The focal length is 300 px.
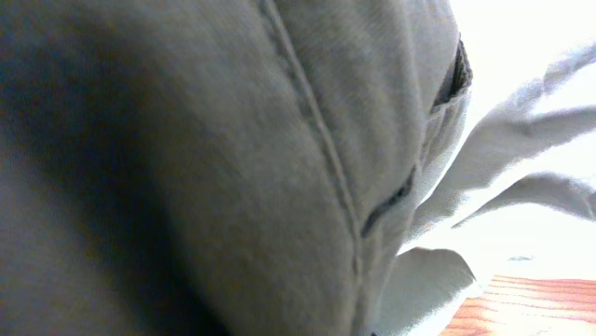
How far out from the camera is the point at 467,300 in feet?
0.881

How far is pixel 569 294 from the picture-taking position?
0.297 m

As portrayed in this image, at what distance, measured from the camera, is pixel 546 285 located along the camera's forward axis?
11.30 inches

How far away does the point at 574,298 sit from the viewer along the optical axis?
0.983 feet

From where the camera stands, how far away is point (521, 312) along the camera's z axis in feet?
0.940

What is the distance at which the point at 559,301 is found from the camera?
29.6 cm
